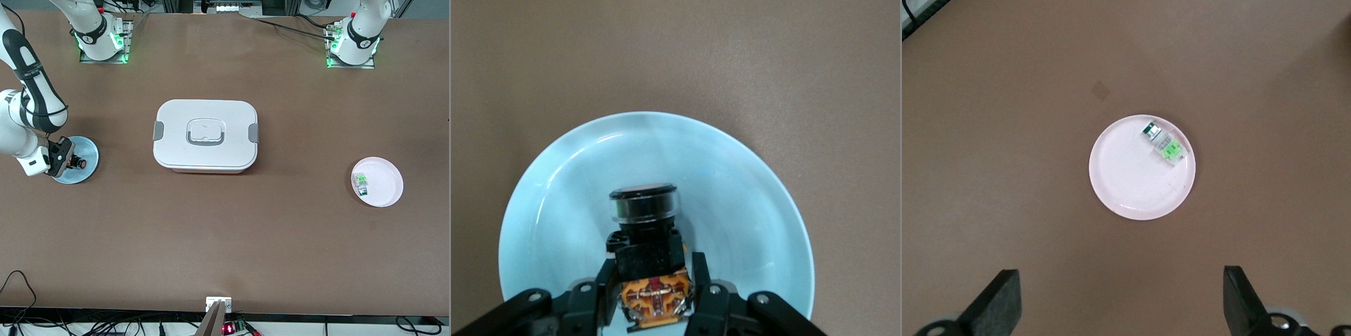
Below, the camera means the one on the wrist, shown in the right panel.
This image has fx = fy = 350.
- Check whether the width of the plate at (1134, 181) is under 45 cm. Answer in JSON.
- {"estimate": true}
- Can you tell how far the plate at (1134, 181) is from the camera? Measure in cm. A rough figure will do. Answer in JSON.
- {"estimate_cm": 61}
